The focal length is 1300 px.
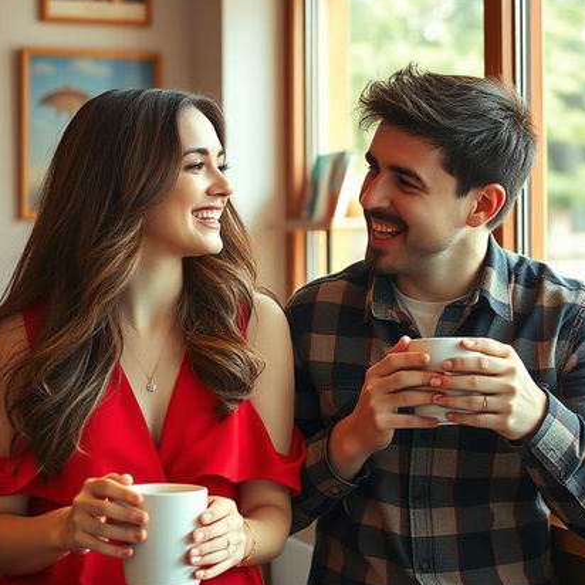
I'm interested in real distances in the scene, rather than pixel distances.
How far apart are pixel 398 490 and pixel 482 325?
0.30 metres

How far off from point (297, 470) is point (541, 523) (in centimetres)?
41

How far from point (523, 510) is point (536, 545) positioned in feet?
0.20

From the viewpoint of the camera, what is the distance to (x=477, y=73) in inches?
150

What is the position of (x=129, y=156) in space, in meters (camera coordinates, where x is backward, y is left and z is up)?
(-2.00, 0.25, 0.21)

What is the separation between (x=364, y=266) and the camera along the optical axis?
225cm

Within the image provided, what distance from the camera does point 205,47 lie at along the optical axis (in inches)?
188

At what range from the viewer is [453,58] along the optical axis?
4698 mm

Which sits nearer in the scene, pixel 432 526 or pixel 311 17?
pixel 432 526

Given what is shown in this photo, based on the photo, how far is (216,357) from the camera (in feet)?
6.63

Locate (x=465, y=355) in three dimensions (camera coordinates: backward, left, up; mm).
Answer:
(-1770, -233, -85)

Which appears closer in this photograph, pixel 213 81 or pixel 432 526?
pixel 432 526

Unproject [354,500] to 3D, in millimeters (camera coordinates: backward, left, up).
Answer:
(-2130, -100, -338)

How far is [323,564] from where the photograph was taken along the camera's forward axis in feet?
7.15

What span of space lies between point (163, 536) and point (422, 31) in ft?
17.7

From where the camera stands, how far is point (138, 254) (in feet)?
6.68

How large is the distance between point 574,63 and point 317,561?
27.8 feet

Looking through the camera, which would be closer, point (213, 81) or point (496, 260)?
point (496, 260)

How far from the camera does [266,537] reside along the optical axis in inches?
77.4

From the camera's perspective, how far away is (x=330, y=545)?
7.13 ft

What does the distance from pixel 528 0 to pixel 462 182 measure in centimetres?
143
